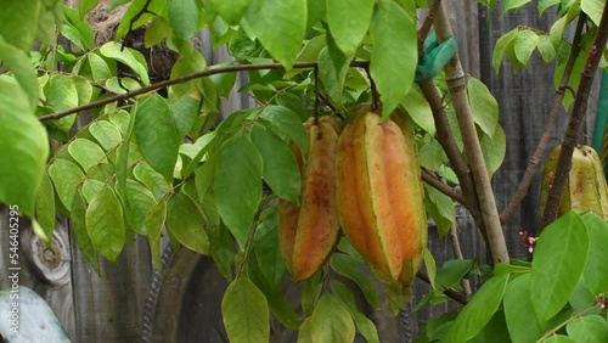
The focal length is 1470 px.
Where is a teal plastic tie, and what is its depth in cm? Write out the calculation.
Location: (435, 57)
Edge pixels: (417, 80), (452, 35)
Apparent size = √((452 − 417)² + (80 − 35)²) = 57 px
True size ≈ 3.8 cm
Depth = focal length × true size ÷ apparent size = 1470 × 3.8 ÷ 57 = 98.0 cm
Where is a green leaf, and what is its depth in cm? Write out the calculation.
Location: (238, 185)
Edge pixels: (238, 135), (241, 247)
Apparent size = √((241 − 238)² + (247 − 135)²) = 112 px
True size ≈ 7.0 cm
Depth = focal length × true size ÷ apparent size = 1470 × 7.0 ÷ 112 = 91.9 cm
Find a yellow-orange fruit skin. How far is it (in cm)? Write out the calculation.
Location: (382, 195)
Edge pixels: (367, 108), (398, 285)
Apparent size = √((398 − 367)² + (285 − 108)²) = 180 px
True size ≈ 10.9 cm
Depth = focal length × true size ÷ apparent size = 1470 × 10.9 ÷ 180 = 89.0 cm
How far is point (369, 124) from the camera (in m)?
0.906
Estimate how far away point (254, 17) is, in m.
0.749
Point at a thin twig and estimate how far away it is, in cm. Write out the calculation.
Location: (181, 80)
Edge pixels: (40, 117), (366, 61)
Apparent size = √((366 − 40)² + (117 − 61)²) = 331 px
True size ≈ 21.7 cm
Depth = focal length × true size ÷ apparent size = 1470 × 21.7 ÷ 331 = 96.4 cm
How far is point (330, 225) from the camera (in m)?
0.931
